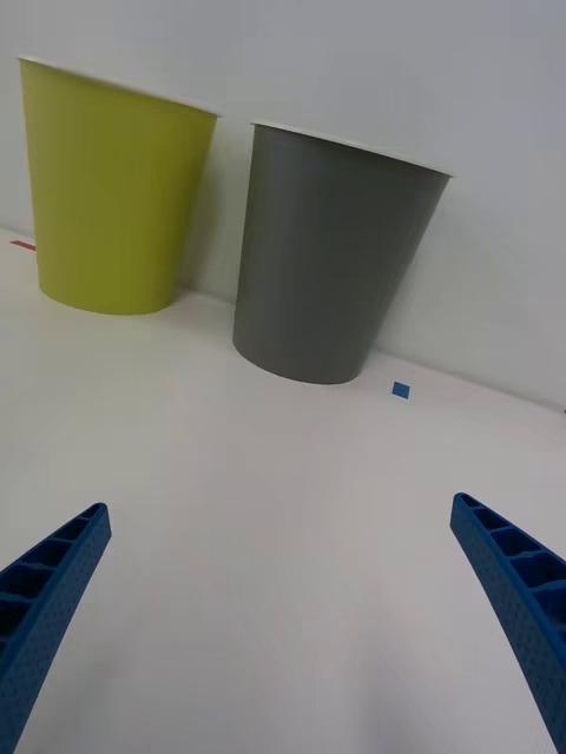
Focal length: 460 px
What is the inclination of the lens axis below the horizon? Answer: 26°
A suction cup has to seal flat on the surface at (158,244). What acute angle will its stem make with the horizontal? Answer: 6°
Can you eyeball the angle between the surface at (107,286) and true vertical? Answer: 5°
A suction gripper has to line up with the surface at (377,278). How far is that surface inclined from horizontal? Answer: 85°
